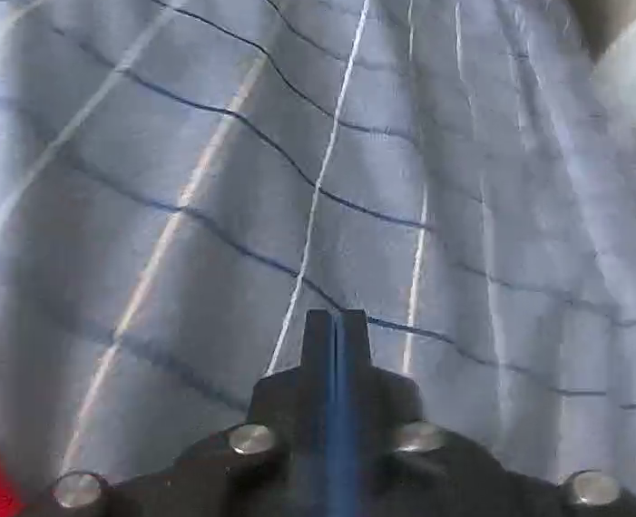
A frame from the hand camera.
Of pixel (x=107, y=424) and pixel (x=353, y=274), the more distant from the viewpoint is pixel (x=353, y=274).
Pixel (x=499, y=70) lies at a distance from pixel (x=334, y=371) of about 0.365 m.
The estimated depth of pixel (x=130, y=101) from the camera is 0.194 m.
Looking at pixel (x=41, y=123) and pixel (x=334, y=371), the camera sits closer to pixel (x=334, y=371).
